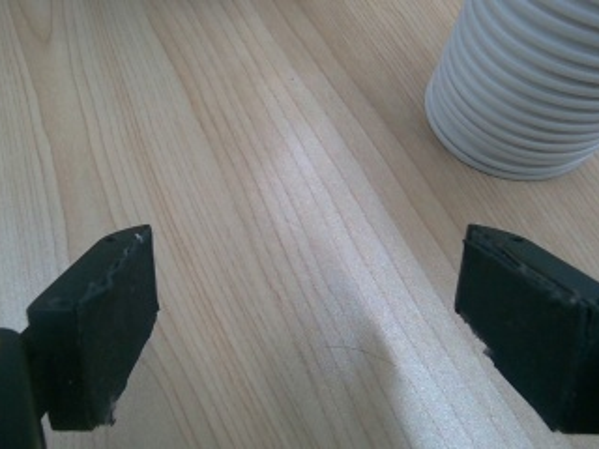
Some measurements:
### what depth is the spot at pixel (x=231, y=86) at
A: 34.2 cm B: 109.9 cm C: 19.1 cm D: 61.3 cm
C

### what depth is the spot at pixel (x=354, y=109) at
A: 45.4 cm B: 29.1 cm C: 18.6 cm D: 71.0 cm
C

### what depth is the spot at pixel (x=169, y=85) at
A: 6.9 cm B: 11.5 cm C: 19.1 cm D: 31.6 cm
C

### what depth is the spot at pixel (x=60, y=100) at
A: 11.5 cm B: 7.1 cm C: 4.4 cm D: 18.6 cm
D

